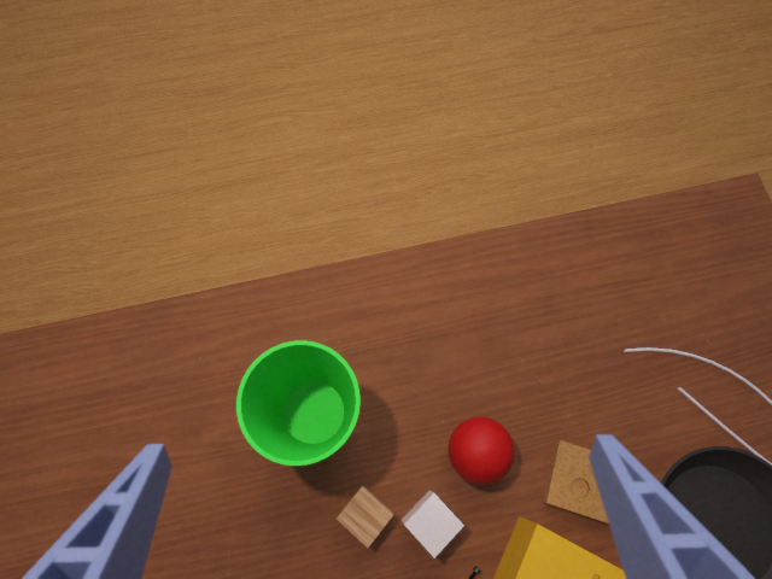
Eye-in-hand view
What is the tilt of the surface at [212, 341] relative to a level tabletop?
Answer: 0°
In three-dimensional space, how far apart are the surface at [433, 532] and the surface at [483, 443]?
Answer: 8 cm
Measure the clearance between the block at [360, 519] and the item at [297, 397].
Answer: 4 cm
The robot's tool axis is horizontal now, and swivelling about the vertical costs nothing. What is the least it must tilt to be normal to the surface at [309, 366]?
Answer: 7°
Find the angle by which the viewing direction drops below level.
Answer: 73°
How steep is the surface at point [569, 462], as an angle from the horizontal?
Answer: 0°
